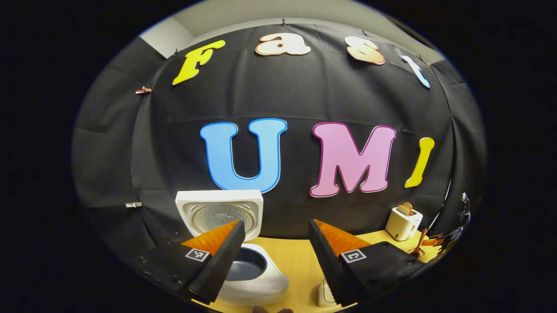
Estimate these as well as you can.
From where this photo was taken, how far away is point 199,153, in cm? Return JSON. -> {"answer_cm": 50.2}
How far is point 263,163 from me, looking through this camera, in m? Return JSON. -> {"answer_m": 0.485}
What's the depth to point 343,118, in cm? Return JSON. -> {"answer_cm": 43.2}
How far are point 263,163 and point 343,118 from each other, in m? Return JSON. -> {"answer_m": 0.336}
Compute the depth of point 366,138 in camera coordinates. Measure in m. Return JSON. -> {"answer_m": 0.429}
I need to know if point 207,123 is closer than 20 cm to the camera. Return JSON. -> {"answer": false}
